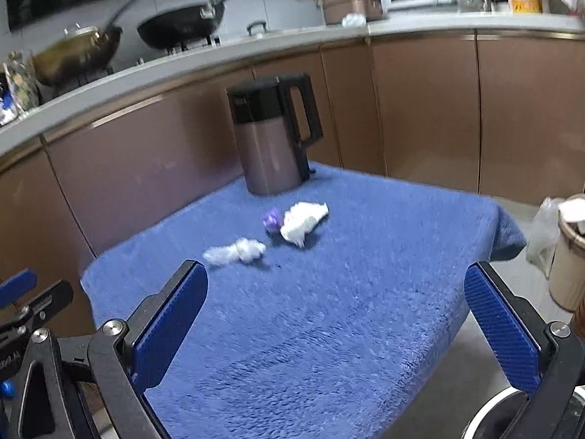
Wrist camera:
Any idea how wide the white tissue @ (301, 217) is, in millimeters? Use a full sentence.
Width-wise, the white tissue @ (301, 217) comes in at 51 millimeters.
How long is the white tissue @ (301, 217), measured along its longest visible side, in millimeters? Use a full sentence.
The overall length of the white tissue @ (301, 217) works out to 72 millimeters.
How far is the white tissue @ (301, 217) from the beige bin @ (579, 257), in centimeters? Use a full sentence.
The distance from the white tissue @ (301, 217) to the beige bin @ (579, 257) is 69.3 centimeters.
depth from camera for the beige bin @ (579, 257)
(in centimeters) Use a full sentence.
From where the picture was taken, the beige bin @ (579, 257) is about 56.2 centimeters away.
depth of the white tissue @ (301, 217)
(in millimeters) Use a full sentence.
Along the camera's viewing axis, the white tissue @ (301, 217) is 465 millimeters out.
